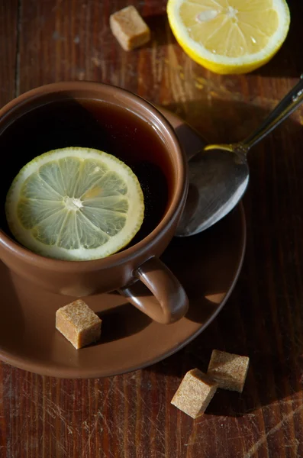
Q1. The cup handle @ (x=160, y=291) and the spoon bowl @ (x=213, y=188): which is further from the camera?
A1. The spoon bowl

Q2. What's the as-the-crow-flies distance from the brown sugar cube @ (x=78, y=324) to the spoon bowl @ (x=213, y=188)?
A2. 4 in

